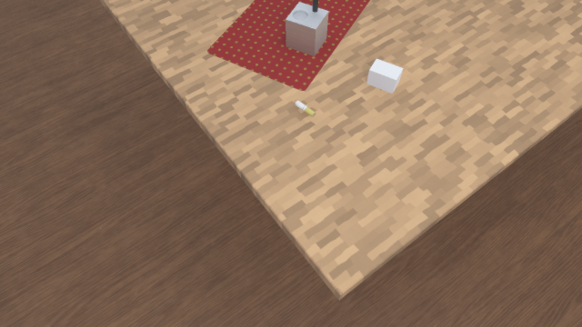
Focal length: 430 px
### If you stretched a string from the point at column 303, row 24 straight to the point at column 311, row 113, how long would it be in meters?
0.189

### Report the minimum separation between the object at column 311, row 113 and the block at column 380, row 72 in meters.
0.131

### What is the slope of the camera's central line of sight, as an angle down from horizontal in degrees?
57

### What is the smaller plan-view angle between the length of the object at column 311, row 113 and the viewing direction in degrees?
46

